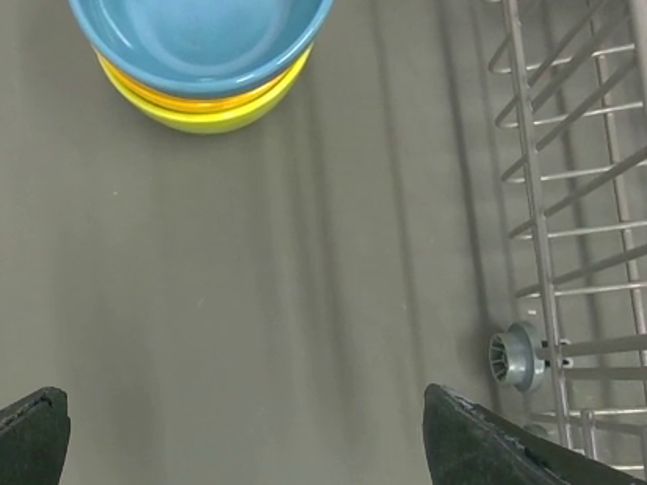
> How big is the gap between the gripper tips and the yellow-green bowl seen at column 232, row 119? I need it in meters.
0.181 m
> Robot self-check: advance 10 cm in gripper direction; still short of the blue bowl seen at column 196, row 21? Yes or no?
yes
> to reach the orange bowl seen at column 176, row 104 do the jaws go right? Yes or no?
no
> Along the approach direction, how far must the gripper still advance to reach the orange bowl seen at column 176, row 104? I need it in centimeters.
17.0 cm
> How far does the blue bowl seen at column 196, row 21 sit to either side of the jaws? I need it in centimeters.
left 2.3 cm
